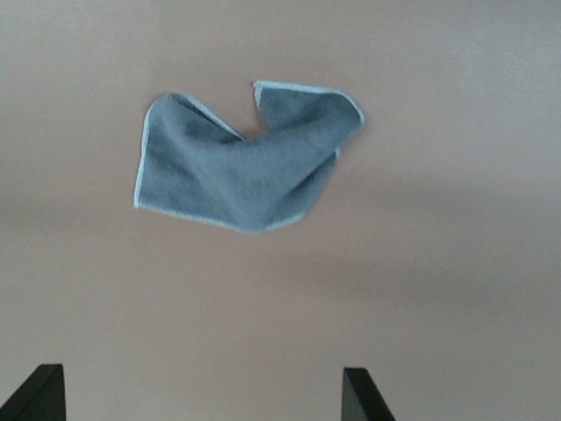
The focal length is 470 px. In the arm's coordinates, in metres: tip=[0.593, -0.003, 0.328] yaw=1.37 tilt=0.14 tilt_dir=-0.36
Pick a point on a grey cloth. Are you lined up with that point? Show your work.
Grey cloth: at (202, 173)
Going straight down, the gripper lands at: (230, 189)
Gap right in the image ≈ -0.029 m
Gap up in the image ≈ 0.012 m
Image right, in the arm's axes = (cos(yaw), sin(yaw)) = (cos(1.37), sin(1.37)) = (0.199, 0.980)
Image up, in the arm's axes = (-sin(yaw), cos(yaw)) = (-0.980, 0.199)
Move = gap right × image right + gap up × image up = -0.029 × (0.199, 0.980) + 0.012 × (-0.980, 0.199) = (-0.018, -0.026) m
New position = tip + move = (0.593, -0.003) + (-0.018, -0.026) = (0.575, -0.029) m
Distance to move = √((-0.018)² + (-0.026)²) = 0.032 m
Lined up (within 0.02 m)? 0.032 ≥ 0.02, so no
